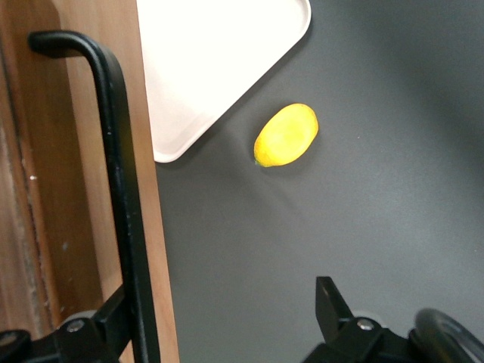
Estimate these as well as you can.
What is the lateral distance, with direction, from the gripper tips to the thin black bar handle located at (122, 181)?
38 mm to the left

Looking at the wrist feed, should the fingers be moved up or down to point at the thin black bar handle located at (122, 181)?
Up

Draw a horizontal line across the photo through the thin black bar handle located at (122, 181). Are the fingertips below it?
Yes

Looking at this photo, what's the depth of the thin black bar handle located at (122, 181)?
About 112 mm

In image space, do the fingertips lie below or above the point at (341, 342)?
Above

